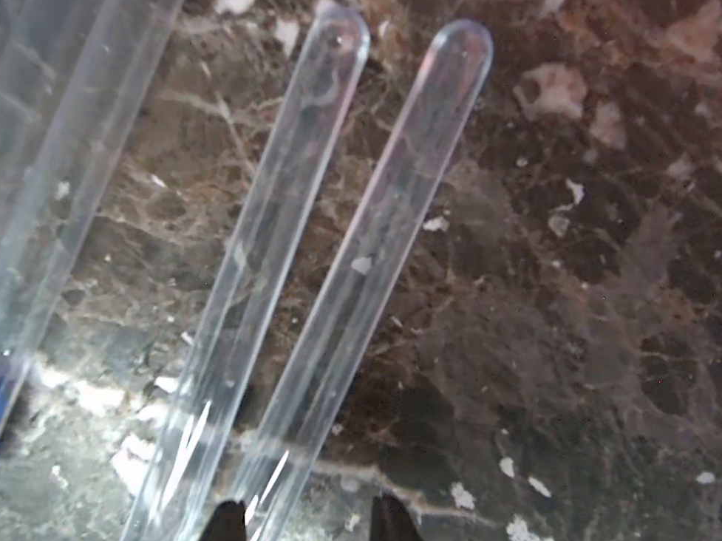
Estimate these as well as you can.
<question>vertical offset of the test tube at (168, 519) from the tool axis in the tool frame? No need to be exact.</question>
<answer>In the tool frame, the vertical correction needed to align with the test tube at (168, 519) is 2 cm down.</answer>
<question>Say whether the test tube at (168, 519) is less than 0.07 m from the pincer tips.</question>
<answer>yes</answer>
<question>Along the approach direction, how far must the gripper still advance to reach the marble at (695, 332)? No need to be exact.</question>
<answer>The forward distance from the fingertips along the gripper's pointing direction to the marble at (695, 332) is 4 cm.</answer>
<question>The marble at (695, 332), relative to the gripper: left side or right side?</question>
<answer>From the hand's current position, the marble at (695, 332) is to the right.</answer>
